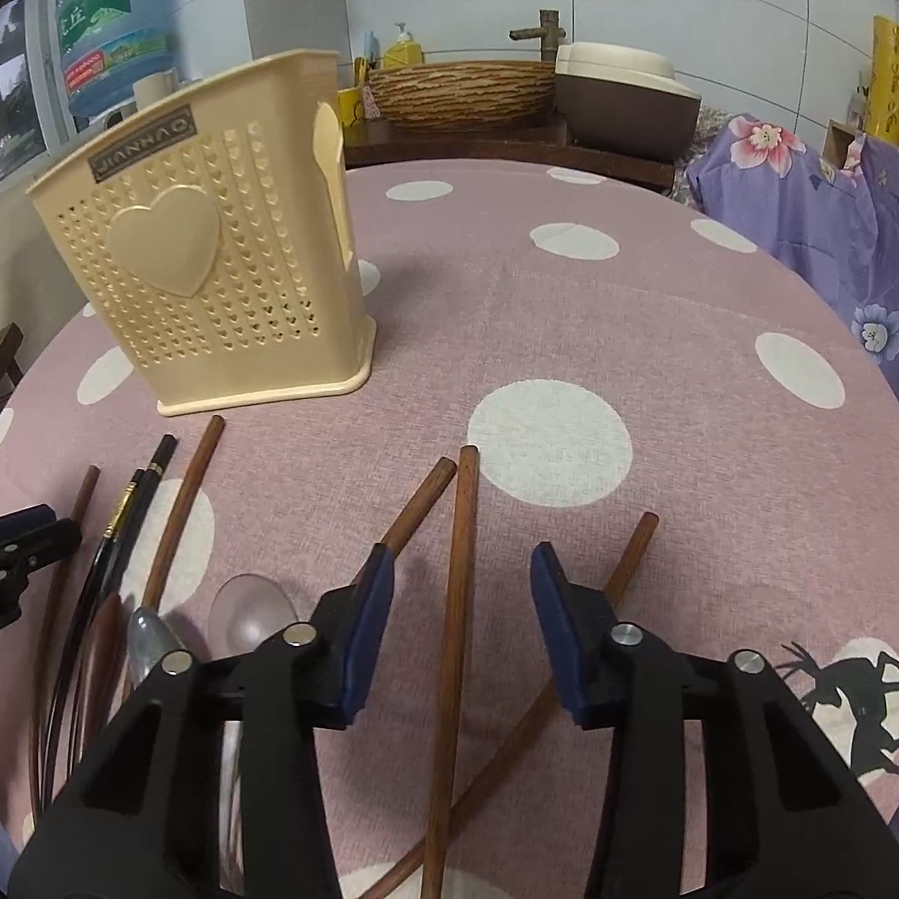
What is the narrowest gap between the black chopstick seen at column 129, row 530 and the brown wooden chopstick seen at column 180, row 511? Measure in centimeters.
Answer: Approximately 2.0 cm.
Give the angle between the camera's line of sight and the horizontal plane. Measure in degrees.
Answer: Approximately 53 degrees.
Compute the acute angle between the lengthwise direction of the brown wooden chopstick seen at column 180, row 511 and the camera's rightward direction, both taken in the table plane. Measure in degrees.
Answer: Approximately 85 degrees.
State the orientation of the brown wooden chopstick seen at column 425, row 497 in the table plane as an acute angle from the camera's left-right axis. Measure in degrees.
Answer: Approximately 59 degrees.
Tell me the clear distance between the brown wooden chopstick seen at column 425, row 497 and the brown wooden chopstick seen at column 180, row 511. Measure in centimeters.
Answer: Approximately 9.4 cm.
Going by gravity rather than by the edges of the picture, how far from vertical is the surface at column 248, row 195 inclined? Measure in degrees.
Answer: Approximately 2 degrees.
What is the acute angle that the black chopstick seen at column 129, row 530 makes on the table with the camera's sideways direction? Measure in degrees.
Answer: Approximately 81 degrees.
